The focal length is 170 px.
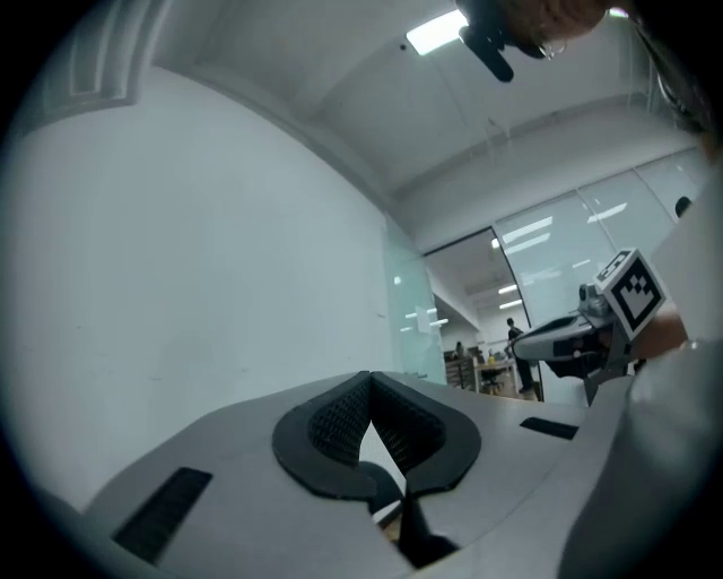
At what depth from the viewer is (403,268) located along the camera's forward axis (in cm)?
159.8

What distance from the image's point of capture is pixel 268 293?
623 mm

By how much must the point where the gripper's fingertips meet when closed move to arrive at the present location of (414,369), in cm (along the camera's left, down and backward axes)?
(-34.3, 51.8, -102.6)

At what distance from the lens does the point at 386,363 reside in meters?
1.04

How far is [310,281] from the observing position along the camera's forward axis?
2.612 feet

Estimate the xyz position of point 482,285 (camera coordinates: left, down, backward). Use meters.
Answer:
(-3.535, -0.121, -4.542)

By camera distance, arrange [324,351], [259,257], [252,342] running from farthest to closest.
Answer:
[324,351]
[259,257]
[252,342]

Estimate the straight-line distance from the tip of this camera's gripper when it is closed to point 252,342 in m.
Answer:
0.59

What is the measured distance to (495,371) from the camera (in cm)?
377.5

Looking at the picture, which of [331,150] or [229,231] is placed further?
[331,150]

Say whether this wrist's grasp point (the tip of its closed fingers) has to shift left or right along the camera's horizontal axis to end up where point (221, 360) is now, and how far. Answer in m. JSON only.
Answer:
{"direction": "left", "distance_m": 0.462}

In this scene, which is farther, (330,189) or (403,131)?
(403,131)

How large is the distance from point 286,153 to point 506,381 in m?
6.09

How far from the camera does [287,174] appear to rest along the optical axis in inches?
33.93

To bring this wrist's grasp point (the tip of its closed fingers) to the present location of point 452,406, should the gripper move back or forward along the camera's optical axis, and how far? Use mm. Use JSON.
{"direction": "back", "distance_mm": 45}

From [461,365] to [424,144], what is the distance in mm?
3918

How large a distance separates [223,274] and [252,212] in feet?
1.07

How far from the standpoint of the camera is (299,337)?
67.0cm

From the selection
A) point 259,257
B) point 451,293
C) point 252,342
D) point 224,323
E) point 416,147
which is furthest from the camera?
point 451,293

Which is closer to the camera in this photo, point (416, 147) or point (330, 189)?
point (330, 189)

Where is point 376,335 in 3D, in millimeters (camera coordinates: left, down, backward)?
(-74, 287, -1049)

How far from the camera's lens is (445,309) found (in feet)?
11.58

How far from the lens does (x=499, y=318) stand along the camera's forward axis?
4.42 m

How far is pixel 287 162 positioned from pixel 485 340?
607.8 centimetres

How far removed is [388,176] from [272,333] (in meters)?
2.39

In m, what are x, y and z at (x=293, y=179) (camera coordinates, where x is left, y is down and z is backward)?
(0.434, -0.669, -0.886)

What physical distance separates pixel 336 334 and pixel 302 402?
0.77 metres
